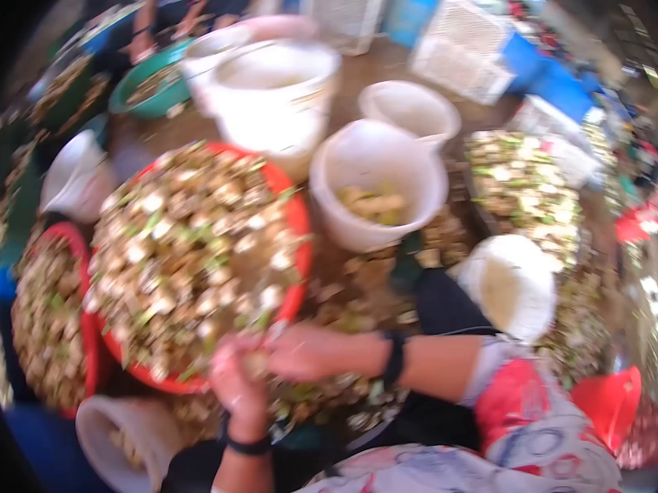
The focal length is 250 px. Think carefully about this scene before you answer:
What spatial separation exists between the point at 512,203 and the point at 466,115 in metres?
0.92

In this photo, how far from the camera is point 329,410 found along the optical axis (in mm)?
542

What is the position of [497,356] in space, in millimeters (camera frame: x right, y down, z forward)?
(180, 121, 213)

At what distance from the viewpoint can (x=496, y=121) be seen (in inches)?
44.42

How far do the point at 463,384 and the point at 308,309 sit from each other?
45.4 centimetres

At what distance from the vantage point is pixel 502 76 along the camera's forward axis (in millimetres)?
931

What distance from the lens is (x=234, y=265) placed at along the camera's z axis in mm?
493

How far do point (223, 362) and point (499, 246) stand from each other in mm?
676

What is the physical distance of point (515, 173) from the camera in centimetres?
65.7

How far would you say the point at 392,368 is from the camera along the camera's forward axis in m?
0.24

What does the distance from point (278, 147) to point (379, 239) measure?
0.34 metres

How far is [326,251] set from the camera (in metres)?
0.69

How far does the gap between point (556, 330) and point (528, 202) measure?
1.729 ft

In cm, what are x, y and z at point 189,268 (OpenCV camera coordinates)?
(-27.5, 4.2, 44.4)

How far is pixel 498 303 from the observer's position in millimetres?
624

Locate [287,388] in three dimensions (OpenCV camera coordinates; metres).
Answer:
(-0.108, 0.347, 0.546)

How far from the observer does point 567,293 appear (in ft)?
2.28
